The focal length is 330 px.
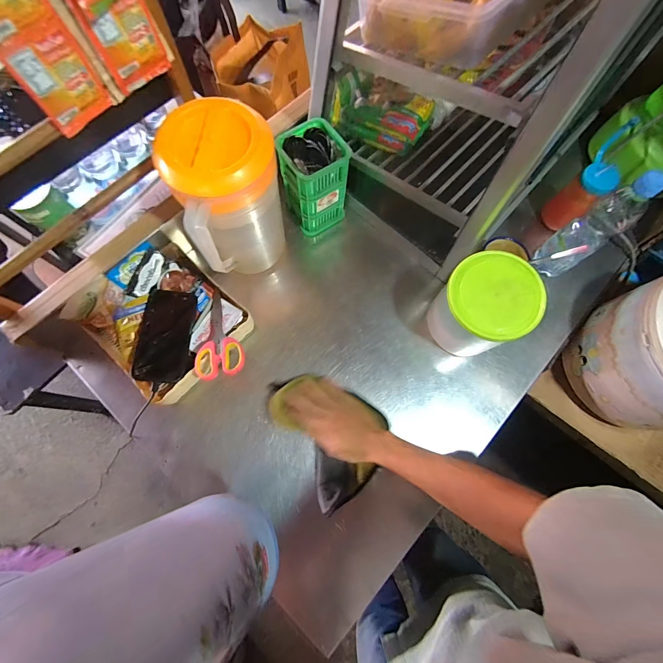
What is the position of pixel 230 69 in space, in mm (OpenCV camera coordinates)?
(-318, -822, 1043)

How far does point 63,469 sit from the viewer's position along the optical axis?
1.364 m

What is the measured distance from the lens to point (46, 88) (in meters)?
0.368

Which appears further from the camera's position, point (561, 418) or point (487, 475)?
point (561, 418)

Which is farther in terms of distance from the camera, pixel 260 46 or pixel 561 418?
pixel 260 46

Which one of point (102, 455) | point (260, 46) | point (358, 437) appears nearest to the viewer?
point (358, 437)

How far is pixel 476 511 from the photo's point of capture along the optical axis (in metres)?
0.430

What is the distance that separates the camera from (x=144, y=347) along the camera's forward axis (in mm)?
1008

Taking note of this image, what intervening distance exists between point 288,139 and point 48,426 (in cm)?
153.2

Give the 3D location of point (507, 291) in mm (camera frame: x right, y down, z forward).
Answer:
(262, -59, 495)

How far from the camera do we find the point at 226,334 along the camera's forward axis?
571 millimetres

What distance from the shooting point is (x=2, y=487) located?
128.4 centimetres

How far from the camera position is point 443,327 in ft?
2.031

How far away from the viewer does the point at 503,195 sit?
43.3cm

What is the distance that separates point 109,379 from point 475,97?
27.65 inches

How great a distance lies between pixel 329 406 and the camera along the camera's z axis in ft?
1.809

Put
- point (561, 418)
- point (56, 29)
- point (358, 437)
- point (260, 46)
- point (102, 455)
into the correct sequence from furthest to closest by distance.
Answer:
point (102, 455) > point (260, 46) > point (561, 418) > point (358, 437) > point (56, 29)

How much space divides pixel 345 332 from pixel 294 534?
580 mm

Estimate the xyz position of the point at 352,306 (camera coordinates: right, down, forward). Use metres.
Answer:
(0.041, -0.049, 0.642)

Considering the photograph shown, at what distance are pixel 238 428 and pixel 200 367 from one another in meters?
0.125

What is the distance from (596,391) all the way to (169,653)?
0.727 m

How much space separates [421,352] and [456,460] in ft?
0.706

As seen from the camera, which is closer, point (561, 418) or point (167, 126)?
point (167, 126)
